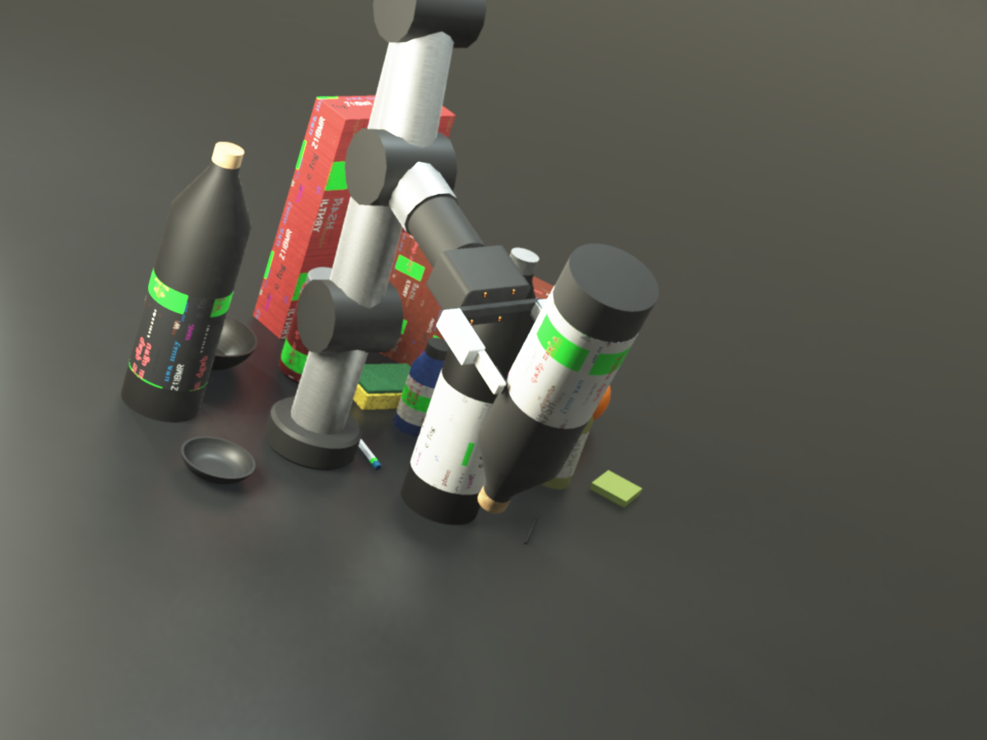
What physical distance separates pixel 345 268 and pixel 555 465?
0.369 metres

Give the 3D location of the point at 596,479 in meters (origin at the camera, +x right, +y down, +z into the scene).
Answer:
(0.120, 0.127, 2.602)

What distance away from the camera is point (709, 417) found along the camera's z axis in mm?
2860

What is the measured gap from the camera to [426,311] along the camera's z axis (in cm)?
268.6

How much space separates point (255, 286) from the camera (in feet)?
9.151

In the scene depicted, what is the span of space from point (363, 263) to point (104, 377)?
1.111 ft

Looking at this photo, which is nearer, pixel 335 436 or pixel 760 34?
pixel 335 436

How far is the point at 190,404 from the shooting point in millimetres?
2438

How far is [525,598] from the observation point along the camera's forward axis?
2.344 m

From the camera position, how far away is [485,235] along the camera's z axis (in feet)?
10.342

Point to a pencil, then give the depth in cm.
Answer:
[369,455], 249.1 cm

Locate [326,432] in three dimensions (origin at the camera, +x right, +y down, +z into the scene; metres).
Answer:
(-0.182, 0.068, 2.444)

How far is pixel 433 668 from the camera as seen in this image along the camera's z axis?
2.179 meters

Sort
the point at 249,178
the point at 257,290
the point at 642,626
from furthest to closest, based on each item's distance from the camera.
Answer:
the point at 249,178 → the point at 257,290 → the point at 642,626

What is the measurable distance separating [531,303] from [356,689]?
0.413m

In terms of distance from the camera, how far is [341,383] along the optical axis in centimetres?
241.7

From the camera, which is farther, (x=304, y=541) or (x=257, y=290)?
(x=257, y=290)

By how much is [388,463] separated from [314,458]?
10.6 cm

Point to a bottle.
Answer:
(189, 293)
